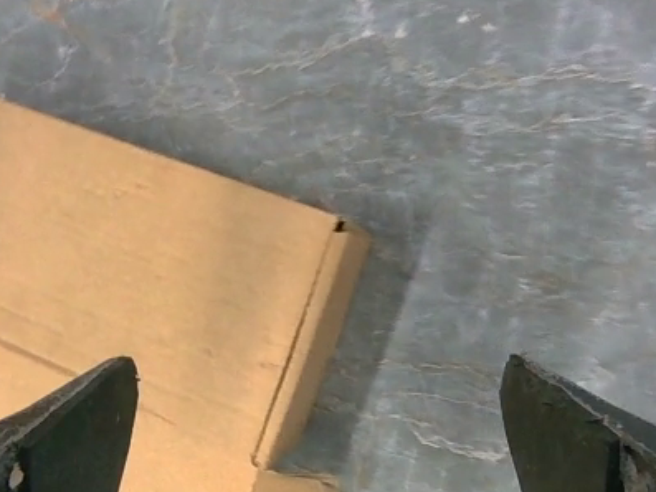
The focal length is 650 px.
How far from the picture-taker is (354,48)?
27.7 cm

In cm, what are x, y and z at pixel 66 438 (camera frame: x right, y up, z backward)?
(-4.5, -3.3, -10.8)

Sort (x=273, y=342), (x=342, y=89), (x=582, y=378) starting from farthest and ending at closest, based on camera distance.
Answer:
1. (x=342, y=89)
2. (x=582, y=378)
3. (x=273, y=342)

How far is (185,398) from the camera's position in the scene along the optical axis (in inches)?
9.07

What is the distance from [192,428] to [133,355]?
1.38 inches

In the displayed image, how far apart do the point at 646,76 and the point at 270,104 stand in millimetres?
150

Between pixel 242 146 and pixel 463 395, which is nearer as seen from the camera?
pixel 463 395

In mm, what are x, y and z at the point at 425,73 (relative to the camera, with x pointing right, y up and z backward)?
(40, 70, -269)

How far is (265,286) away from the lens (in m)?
0.23

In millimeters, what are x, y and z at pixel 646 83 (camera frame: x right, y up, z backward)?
(121, 62, -250)

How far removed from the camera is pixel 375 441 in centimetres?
26.5

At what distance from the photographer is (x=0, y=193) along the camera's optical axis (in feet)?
0.83

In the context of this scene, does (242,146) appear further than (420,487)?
Yes

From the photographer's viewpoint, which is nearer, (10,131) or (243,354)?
(243,354)

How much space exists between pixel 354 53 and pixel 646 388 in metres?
0.18

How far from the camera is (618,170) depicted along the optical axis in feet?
0.82

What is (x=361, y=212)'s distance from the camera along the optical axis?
272 millimetres

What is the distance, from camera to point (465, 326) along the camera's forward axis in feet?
0.85

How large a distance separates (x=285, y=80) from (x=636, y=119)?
142 millimetres

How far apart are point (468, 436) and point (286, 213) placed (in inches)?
4.63

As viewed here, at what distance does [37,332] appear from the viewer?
0.25m

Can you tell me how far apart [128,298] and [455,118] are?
5.77 inches

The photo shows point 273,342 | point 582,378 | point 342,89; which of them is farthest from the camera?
point 342,89
